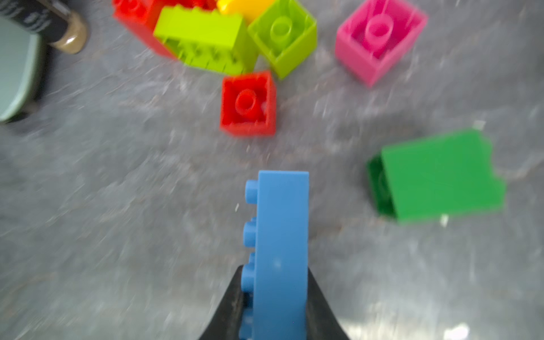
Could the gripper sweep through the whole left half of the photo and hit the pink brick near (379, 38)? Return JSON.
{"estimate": "no"}
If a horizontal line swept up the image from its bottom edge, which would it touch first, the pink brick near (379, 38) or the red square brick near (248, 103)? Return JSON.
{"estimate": "the red square brick"}
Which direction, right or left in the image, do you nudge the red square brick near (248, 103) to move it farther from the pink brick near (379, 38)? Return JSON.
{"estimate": "left"}
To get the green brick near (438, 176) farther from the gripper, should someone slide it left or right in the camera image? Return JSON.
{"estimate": "right"}
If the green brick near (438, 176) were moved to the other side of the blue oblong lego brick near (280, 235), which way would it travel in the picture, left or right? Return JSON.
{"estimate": "left"}
